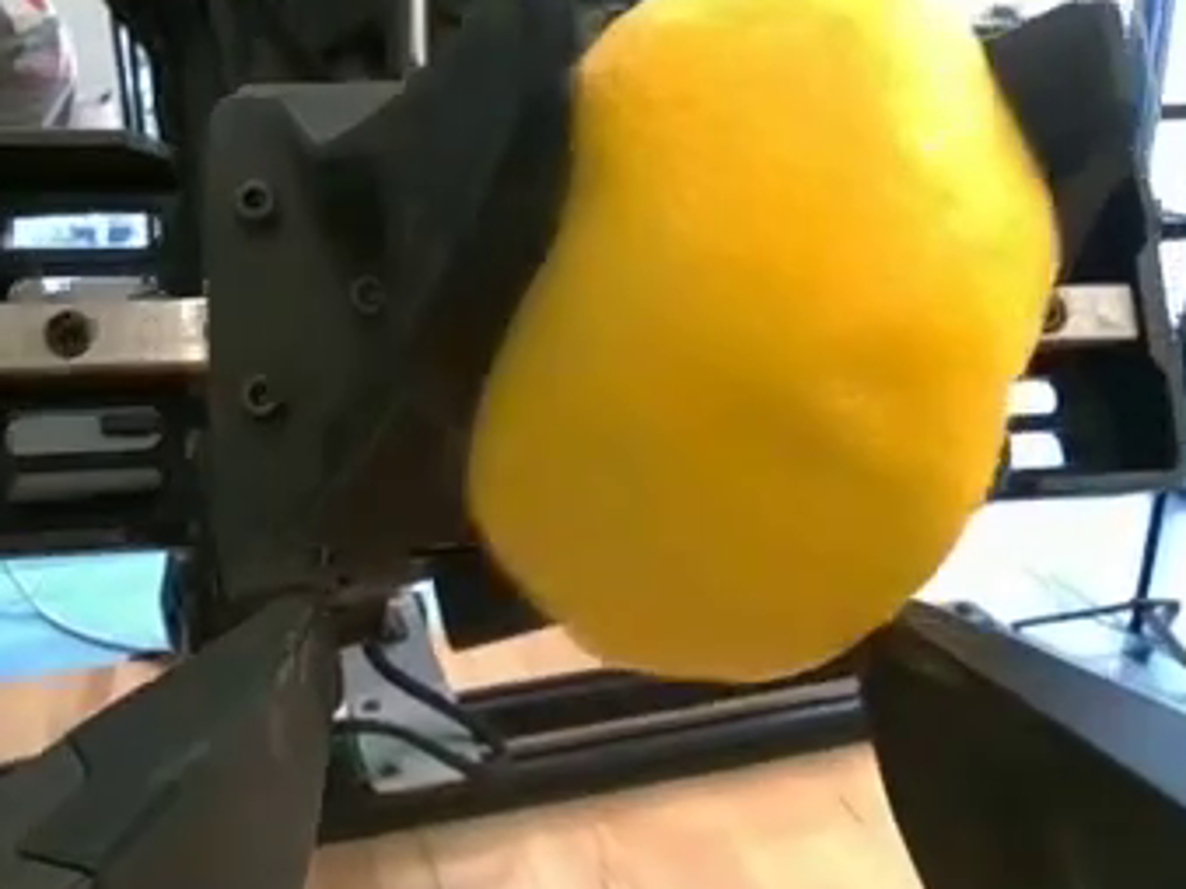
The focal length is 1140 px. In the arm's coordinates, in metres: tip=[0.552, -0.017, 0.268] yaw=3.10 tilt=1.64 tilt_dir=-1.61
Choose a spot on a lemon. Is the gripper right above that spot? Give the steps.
Lemon: pixel (774, 306)
Going straight down, the gripper lands: below the picture
Offset right in the picture ≈ 0.009 m
Offset up in the picture ≈ -0.020 m (as if seen from straight overhead; perspective puts the point's pixel above the landing spot)
Picture right, in the arm's axes = (cos(yaw), sin(yaw)) = (cos(3.10), sin(3.10)) = (-0.999, 0.042)
Picture up, in the arm's axes = (-sin(yaw), cos(yaw)) = (-0.042, -0.999)
Move = offset right * picture right + offset up * picture up = 0.009 * (-0.999, 0.042) + (-0.020) * (-0.042, -0.999) = (-0.008, 0.020) m
Goal = tip + move = (0.552, -0.017) + (-0.008, 0.020) = (0.544, 0.003) m
Length of the move = sqrt((-0.008)^2 + 0.020^2) = 0.022 m
Lined up (within 0.02 m)? 0.022 >= 0.02, so no
